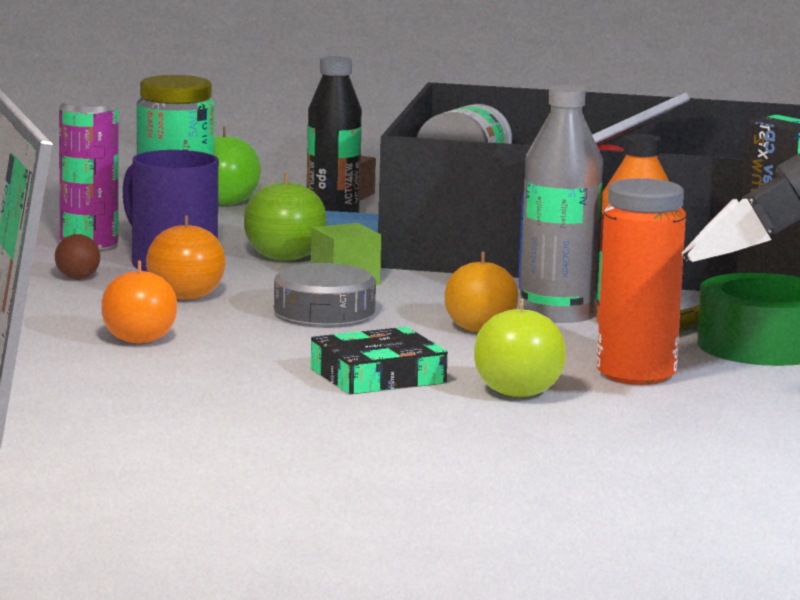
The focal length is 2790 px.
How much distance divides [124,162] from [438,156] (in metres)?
0.524

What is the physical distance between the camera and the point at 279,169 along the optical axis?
286.1cm

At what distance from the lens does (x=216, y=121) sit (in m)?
3.081

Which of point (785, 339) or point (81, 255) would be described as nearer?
point (785, 339)

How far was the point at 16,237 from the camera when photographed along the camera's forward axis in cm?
194.4

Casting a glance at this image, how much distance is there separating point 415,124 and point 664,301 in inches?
20.89

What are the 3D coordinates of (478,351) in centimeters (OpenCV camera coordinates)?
(6.0, 3.9, 211.8)

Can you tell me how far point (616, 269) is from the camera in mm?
2150

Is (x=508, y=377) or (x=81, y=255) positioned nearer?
(x=508, y=377)

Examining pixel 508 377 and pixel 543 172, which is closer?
pixel 508 377

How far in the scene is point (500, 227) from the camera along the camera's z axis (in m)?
2.463

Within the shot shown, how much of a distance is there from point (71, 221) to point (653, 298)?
2.007 feet

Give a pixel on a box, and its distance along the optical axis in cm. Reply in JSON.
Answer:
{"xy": [378, 360], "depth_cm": 212.9}

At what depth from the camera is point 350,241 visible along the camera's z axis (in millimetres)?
2412

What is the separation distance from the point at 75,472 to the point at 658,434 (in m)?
0.433

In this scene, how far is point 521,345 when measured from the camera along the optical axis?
6.885ft

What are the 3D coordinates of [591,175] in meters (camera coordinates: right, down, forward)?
(0.159, -0.103, 2.310)

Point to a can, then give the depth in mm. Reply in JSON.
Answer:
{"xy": [89, 169], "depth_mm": 2490}

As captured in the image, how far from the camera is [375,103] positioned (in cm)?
320.1
